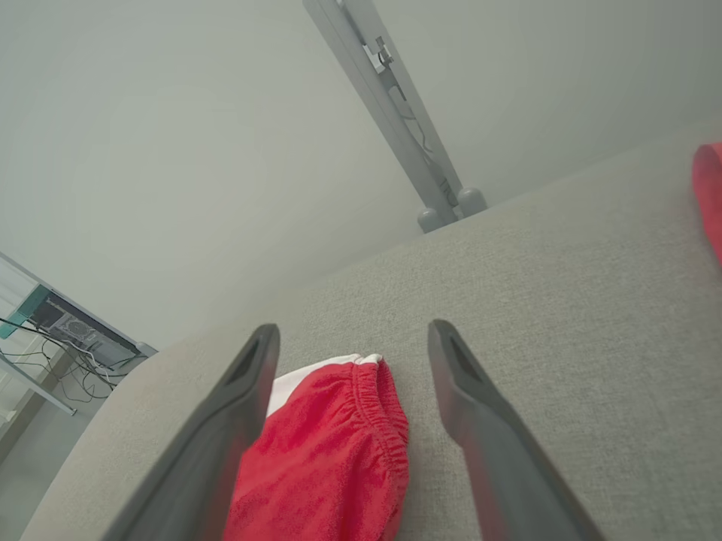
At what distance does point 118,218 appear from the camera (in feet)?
2.276

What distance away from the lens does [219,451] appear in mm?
69

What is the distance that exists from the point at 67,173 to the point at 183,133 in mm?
251

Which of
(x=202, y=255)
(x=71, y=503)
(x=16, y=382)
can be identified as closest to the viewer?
(x=71, y=503)

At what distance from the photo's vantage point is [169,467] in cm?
6.2

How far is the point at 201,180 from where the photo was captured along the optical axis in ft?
2.104

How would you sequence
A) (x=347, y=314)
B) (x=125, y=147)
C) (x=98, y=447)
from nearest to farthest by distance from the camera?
1. (x=347, y=314)
2. (x=98, y=447)
3. (x=125, y=147)

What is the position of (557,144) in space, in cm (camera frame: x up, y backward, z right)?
(18.1, -52.9, 28.2)

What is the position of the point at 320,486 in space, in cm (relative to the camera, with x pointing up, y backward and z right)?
(-9.7, -16.3, -1.8)

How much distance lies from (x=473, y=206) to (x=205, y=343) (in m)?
0.473

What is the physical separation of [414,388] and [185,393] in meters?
0.328

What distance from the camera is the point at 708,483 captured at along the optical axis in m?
0.131

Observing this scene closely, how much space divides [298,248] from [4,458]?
1.788 metres

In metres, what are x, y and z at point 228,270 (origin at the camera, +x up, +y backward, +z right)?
(0.000, -0.772, -0.283)

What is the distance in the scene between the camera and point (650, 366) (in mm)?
172

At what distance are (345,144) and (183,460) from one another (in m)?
0.572

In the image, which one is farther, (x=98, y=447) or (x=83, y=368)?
(x=83, y=368)

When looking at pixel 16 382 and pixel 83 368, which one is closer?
pixel 83 368

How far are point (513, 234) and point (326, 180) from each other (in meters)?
0.394

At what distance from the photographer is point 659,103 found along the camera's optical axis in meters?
0.465

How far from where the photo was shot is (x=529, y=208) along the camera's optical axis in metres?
0.318

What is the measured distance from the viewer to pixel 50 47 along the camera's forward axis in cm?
51.1

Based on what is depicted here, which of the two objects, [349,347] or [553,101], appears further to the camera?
[553,101]
